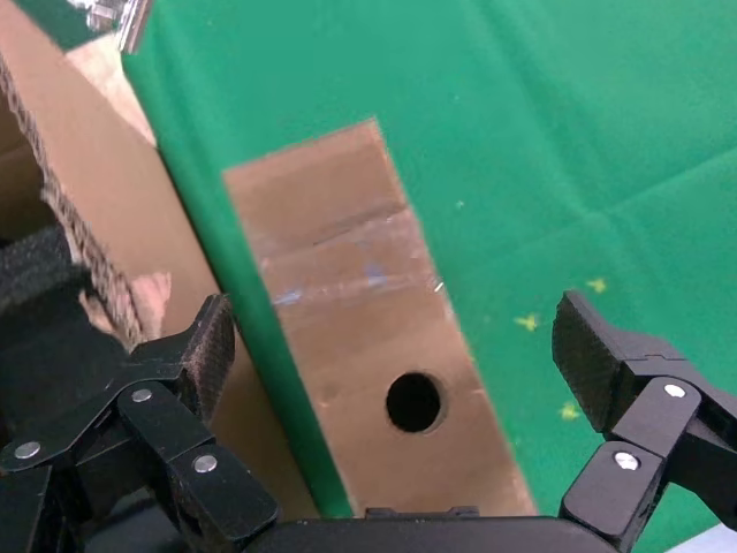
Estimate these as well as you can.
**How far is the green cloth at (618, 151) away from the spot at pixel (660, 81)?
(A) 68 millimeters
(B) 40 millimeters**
(A)

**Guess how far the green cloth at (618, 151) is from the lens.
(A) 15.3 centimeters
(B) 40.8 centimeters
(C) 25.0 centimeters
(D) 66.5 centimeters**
(B)

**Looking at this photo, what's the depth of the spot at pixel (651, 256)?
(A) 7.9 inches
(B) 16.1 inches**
(B)

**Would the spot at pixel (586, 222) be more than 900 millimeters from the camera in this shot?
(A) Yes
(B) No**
(B)

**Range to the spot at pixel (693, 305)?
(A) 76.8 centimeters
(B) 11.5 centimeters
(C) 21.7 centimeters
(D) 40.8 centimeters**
(D)

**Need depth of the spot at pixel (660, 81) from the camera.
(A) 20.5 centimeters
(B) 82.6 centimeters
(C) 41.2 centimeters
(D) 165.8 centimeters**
(C)

